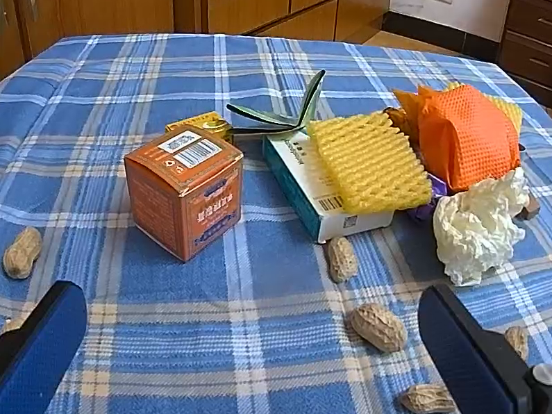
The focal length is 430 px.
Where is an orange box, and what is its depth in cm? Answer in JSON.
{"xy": [184, 178], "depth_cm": 19.4}
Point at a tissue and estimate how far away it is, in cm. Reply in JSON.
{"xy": [477, 232], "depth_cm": 18.8}
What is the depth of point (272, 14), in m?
1.171
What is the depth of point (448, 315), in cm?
8.7
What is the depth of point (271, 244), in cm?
22.9
